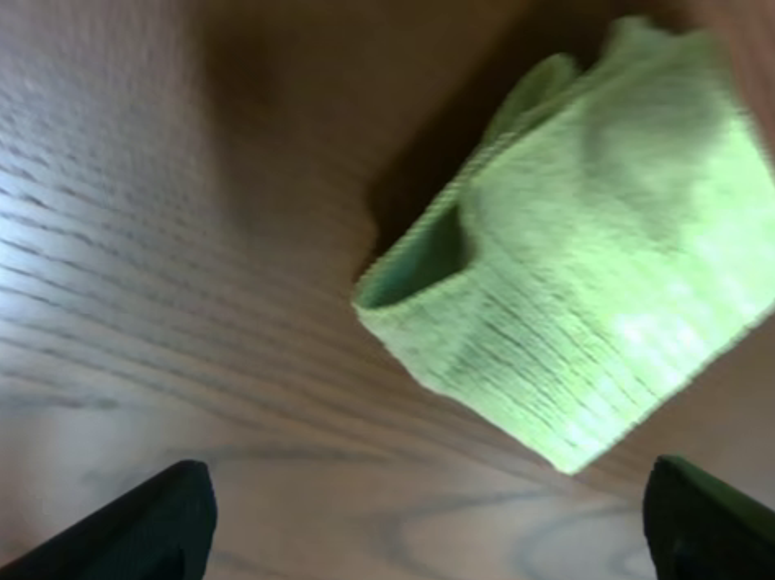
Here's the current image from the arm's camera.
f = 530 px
How far left/right must the TCP travel to sit in line with the green cloth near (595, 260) in centimeters?
Answer:
Right by 5.6 centimeters
Quick check: fingertips to the green cloth, along the approach axis, how far in centimeters?
Answer:
8.5 centimeters
